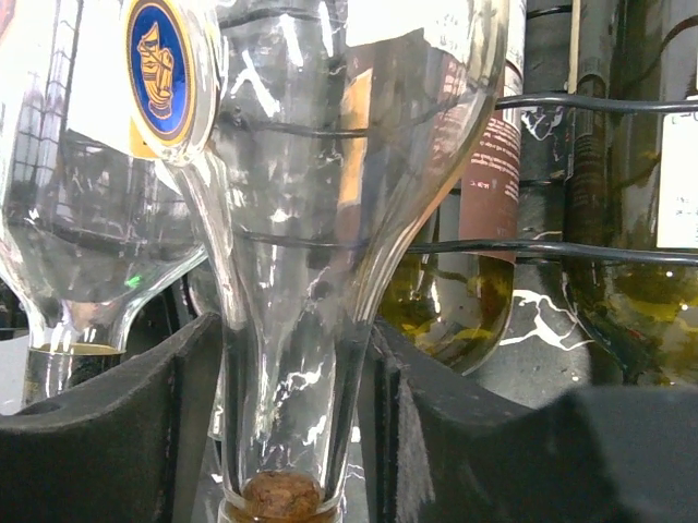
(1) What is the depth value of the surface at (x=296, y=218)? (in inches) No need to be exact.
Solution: 4 in.
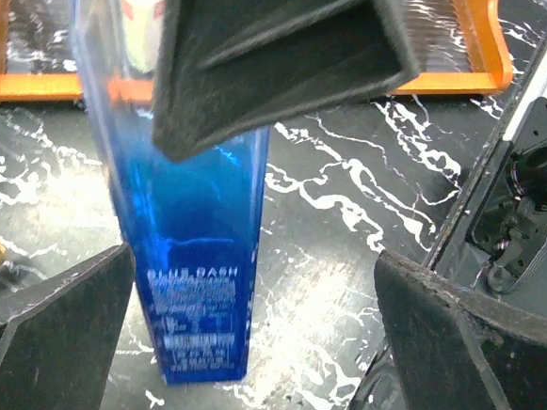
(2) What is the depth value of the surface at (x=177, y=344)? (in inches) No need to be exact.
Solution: 9 in.
